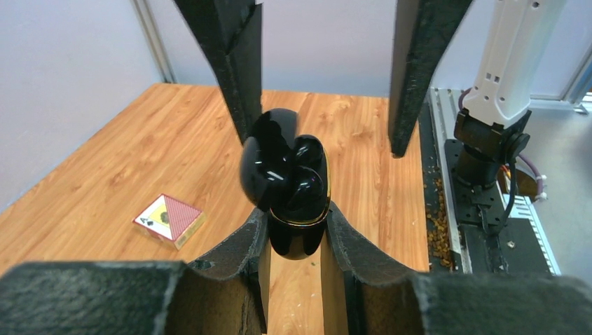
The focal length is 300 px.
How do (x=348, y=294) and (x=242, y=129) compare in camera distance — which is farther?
(x=242, y=129)

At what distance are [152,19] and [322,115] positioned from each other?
519 mm

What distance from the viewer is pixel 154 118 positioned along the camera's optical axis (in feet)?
2.383

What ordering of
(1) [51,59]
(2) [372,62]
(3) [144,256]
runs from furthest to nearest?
(2) [372,62] → (1) [51,59] → (3) [144,256]

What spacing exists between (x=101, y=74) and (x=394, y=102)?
77.4 centimetres

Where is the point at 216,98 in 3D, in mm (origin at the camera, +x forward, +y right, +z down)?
(772, -200, -175)

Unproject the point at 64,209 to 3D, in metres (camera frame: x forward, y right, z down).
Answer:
(0.527, -0.402, 0.074)

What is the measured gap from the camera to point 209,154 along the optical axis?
0.611 meters

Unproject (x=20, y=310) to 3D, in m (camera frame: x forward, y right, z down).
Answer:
(0.031, -0.028, 0.015)

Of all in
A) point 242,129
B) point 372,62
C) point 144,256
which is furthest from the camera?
point 372,62

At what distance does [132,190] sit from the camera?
549mm

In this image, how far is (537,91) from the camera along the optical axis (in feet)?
2.198

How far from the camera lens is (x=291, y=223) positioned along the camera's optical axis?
101 millimetres

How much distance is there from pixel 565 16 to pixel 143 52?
37.52 inches

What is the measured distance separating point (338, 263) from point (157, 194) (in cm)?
52.4

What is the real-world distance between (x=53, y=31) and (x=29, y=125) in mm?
187

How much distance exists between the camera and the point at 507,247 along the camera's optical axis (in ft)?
1.342

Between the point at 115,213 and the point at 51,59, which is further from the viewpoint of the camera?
the point at 51,59

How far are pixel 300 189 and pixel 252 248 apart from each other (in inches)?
1.10

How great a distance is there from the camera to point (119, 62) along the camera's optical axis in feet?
2.426

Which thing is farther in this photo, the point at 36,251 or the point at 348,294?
the point at 36,251

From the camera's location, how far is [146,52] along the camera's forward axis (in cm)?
82.0

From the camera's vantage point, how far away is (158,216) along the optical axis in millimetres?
475
